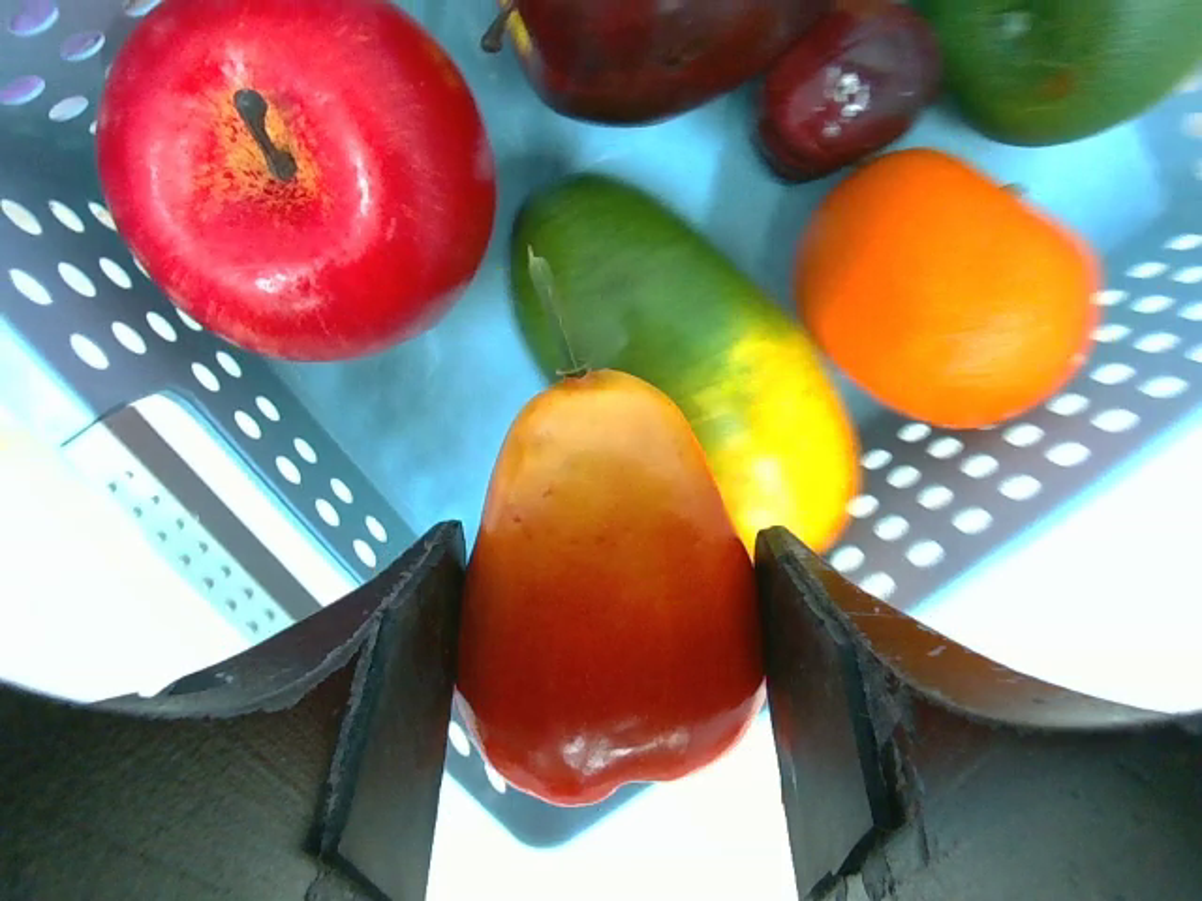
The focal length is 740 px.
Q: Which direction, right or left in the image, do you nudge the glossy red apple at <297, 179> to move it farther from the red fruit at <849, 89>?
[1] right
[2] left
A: [2]
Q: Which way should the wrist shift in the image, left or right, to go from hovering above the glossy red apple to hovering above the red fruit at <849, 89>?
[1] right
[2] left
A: [1]
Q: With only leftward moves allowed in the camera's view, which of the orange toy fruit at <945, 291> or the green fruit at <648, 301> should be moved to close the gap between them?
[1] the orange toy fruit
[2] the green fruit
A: [1]
